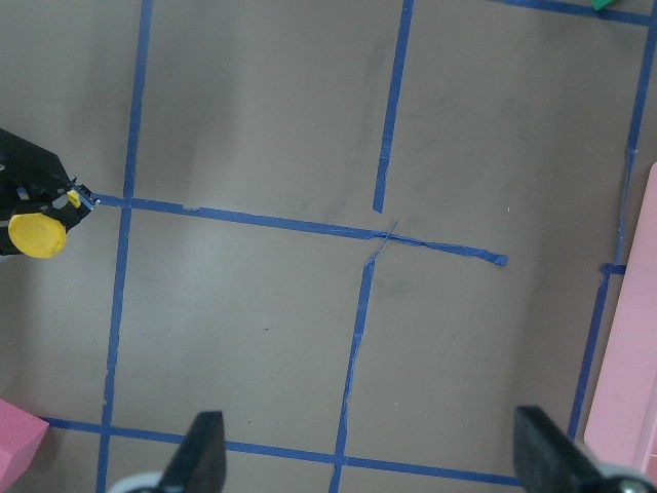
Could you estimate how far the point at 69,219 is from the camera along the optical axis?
35.6 cm

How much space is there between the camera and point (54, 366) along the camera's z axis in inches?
19.03

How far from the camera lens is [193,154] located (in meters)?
0.462

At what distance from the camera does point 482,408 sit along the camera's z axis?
1.601 ft

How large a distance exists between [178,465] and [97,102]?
0.435 metres

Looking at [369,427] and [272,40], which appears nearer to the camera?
[272,40]

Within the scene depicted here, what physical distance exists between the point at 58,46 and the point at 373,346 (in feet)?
1.381

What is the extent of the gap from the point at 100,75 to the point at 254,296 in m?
0.258

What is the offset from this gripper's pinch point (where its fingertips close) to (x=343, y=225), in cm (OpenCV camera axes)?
(0.1, -8.0, 30.9)

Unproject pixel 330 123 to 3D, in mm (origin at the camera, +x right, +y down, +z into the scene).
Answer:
(0, -120, 459)

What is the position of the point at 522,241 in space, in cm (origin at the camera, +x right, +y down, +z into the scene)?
(19.0, -0.6, 47.1)

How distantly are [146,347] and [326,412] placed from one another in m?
0.195

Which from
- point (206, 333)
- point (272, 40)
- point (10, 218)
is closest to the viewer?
point (10, 218)

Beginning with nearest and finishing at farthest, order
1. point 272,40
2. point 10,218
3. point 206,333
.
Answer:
point 10,218, point 272,40, point 206,333

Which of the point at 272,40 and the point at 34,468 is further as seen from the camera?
the point at 34,468

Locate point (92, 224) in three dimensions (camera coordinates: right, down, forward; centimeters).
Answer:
(-23.3, -2.4, 46.9)

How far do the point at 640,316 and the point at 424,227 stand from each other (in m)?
0.212

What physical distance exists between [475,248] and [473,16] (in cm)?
21.9

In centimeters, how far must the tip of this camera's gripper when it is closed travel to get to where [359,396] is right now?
34.0

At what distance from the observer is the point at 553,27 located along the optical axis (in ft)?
1.475

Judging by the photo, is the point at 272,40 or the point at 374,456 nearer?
the point at 272,40

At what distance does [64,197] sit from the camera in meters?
0.349

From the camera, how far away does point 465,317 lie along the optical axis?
0.478 meters

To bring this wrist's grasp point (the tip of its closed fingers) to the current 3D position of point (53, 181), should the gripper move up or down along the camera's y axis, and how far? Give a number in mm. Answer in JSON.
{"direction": "up", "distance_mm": 106}

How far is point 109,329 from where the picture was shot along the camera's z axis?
1.574 ft

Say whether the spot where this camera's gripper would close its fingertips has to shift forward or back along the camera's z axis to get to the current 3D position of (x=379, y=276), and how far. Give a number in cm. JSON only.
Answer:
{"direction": "forward", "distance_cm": 31.4}

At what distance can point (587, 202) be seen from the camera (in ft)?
1.532
